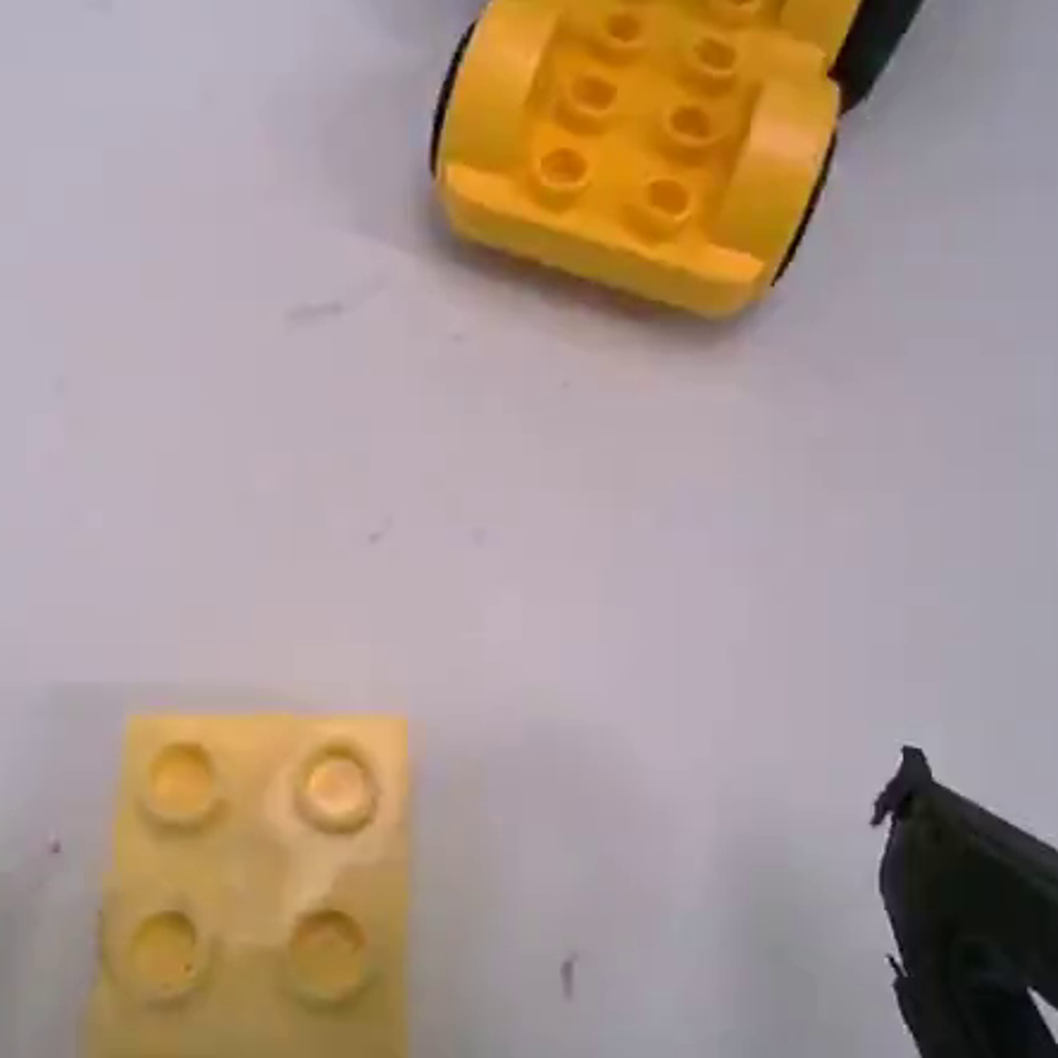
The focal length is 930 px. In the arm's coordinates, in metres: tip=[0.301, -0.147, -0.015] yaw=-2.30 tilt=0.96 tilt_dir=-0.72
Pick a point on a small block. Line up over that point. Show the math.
Small block: pixel (251, 870)
Where the gripper would land: (435, 870)
Offset right in the picture ≈ -0.019 m
Offset up in the picture ≈ -0.002 m
Picture right, in the arm's axes = (cos(yaw), sin(yaw)) = (cos(-2.30), sin(-2.30)) = (-0.666, -0.746)
Picture up, in the arm's axes = (-sin(yaw), cos(yaw)) = (0.746, -0.666)
Move = offset right × picture right + offset up × picture up = -0.019 × (-0.666, -0.746) + (-0.002) × (0.746, -0.666) = (0.011, 0.016) m
Goal = tip + move = (0.301, -0.147) + (0.011, 0.016) = (0.312, -0.131) m
Distance to move = √(0.011² + 0.016²) = 0.019 m
Lined up already (within 0.02 m)? 0.019 < 0.02, so yes
